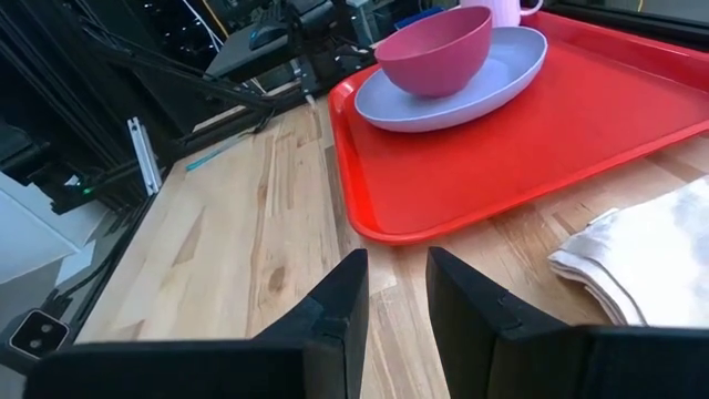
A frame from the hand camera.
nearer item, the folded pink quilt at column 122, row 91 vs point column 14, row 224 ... Not in view.
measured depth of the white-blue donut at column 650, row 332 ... White-blue donut not found.
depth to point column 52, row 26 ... 0.572 m.
